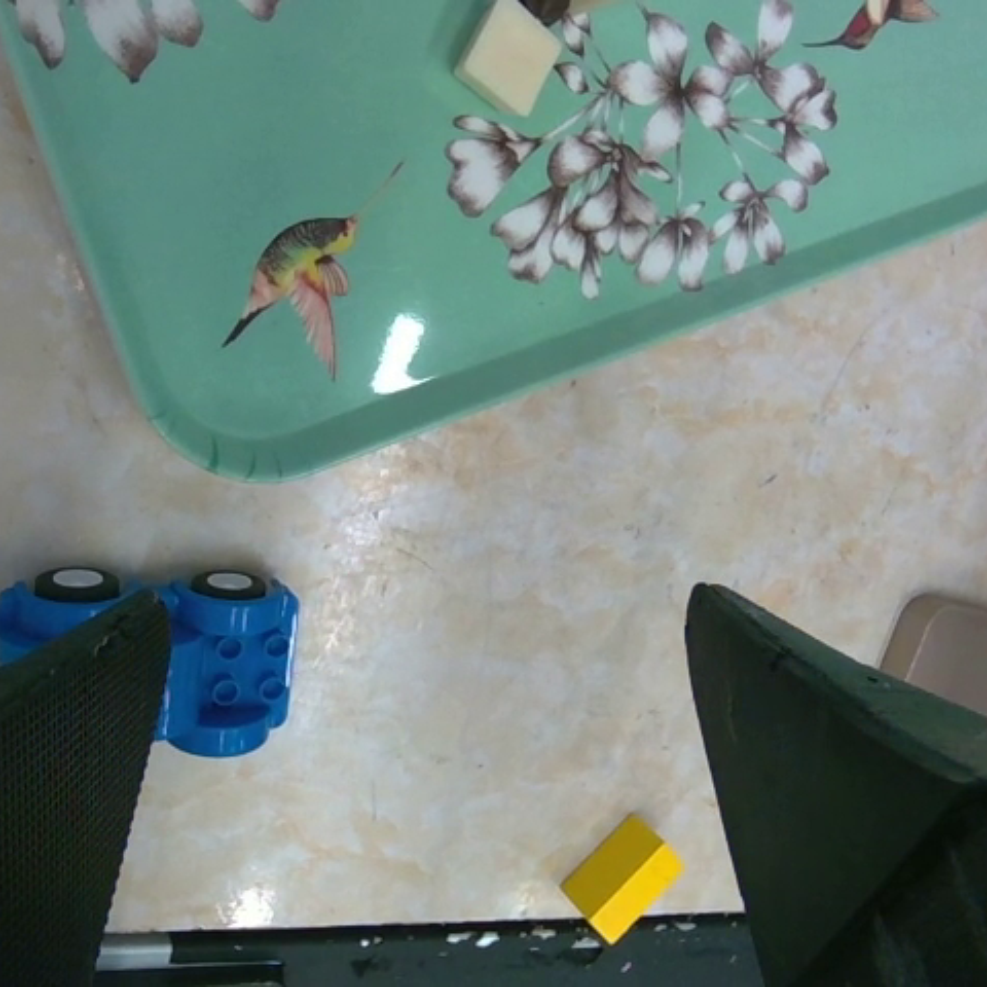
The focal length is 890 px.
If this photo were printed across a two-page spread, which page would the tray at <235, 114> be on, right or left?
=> left
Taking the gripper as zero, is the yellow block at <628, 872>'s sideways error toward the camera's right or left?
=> right
